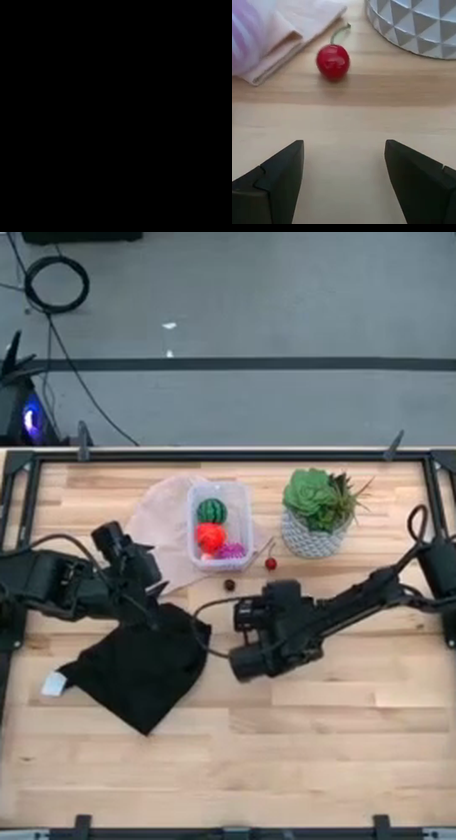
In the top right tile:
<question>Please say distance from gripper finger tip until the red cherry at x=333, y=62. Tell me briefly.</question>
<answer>Around 2.2 inches to the red cherry at x=333, y=62.</answer>
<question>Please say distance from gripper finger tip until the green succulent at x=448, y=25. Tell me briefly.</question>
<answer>Around 3.9 inches to the green succulent at x=448, y=25.</answer>
